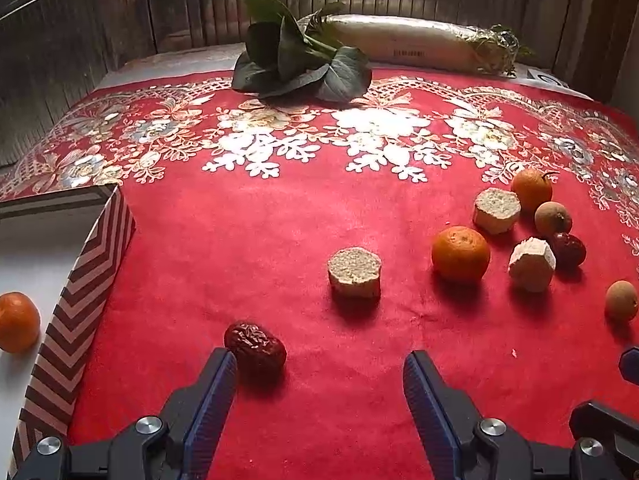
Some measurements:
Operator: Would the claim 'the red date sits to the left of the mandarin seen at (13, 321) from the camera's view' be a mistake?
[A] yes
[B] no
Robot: A
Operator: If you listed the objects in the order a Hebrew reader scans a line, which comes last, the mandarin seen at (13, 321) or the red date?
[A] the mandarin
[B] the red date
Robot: A
